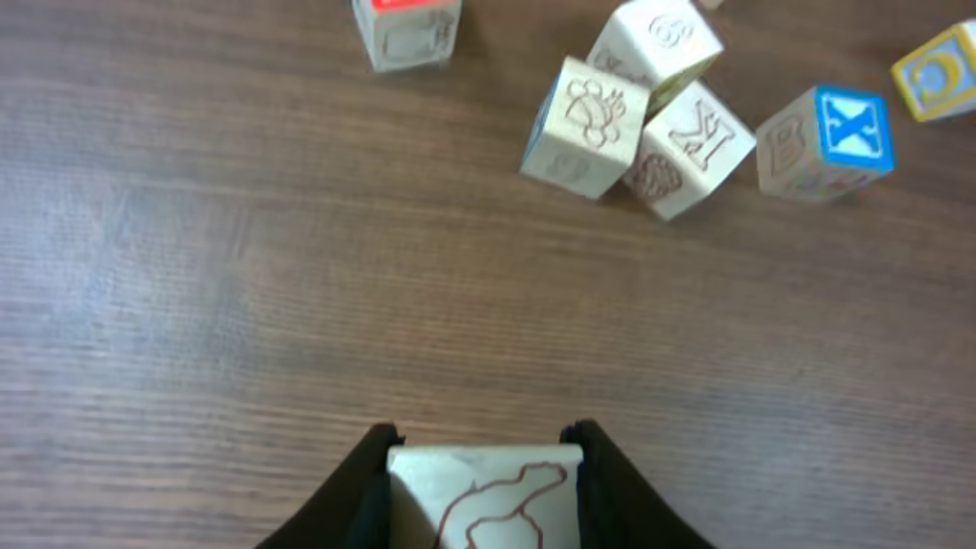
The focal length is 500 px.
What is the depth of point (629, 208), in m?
0.186
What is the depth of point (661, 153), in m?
0.162
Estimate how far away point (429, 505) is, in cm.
7.7
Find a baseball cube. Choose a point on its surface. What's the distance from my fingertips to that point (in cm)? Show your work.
Where the fingertips would meet: at (483, 450), depth ~ 9.5 cm
Baseball cube: at (584, 139), depth ~ 15.4 cm
Ahead = object depth - fingertip depth = 15.4 - 9.5 = 5.9 cm
Right of the fingertips ~ 3.1 cm
Down from the fingertips ~ -7.6 cm
Total distance = sqrt(ahead**2 + right**2 + down**2) = sqrt(5.9**2 + 3.1**2 + (-7.6)**2) = 10.1 cm
